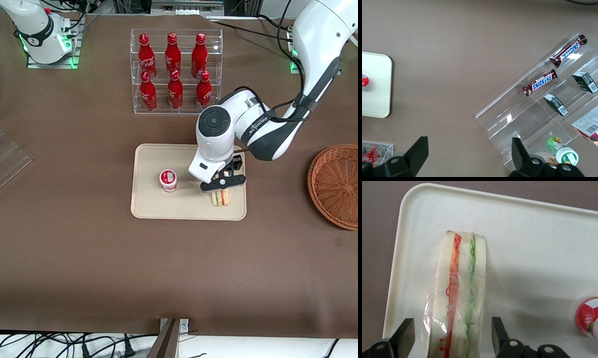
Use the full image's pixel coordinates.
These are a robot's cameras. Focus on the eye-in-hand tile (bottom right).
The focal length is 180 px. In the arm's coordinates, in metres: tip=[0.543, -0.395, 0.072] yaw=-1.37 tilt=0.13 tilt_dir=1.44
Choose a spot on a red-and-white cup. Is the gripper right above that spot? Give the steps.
Red-and-white cup: pixel (595, 320)
Going straight down, the gripper lands at: (451, 315)
Error right in the picture ≈ 0.144 m
Error up in the picture ≈ -0.017 m
Picture right, in the arm's axes = (cos(yaw), sin(yaw)) = (cos(-1.37), sin(-1.37)) = (0.199, -0.980)
Picture up, in the arm's axes = (-sin(yaw), cos(yaw)) = (0.980, 0.199)
Move = error right × picture right + error up × picture up = 0.144 × (0.199, -0.980) + (-0.017) × (0.980, 0.199) = (0.012, -0.145) m
New position = tip + move = (0.543, -0.395) + (0.012, -0.145) = (0.555, -0.540) m
Distance to move = √(0.012² + (-0.145)²) = 0.145 m
Lined up (within 0.02 m)? 0.145 ≥ 0.02, so no
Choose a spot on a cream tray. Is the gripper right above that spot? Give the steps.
Cream tray: pixel (538, 250)
Going straight down, the gripper lands at: (451, 315)
Error right in the picture ≈ 0.093 m
Error up in the picture ≈ 0.054 m
Picture right, in the arm's axes = (cos(yaw), sin(yaw)) = (cos(-1.37), sin(-1.37)) = (0.199, -0.980)
Picture up, in the arm's axes = (-sin(yaw), cos(yaw)) = (0.980, 0.199)
Move = error right × picture right + error up × picture up = 0.093 × (0.199, -0.980) + 0.054 × (0.980, 0.199) = (0.071, -0.080) m
New position = tip + move = (0.543, -0.395) + (0.071, -0.080) = (0.614, -0.475) m
Distance to move = √(0.071² + (-0.080)²) = 0.107 m
Lined up (within 0.02 m)? 0.107 ≥ 0.02, so no
